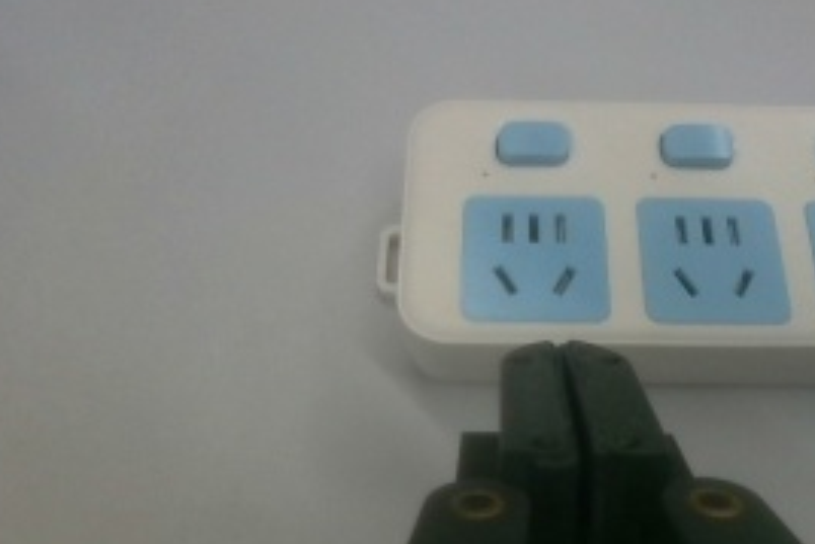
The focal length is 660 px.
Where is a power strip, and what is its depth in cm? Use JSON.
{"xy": [758, 244], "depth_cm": 16.1}
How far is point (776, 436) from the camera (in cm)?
17.3
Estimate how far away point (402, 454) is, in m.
0.170
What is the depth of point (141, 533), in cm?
16.1
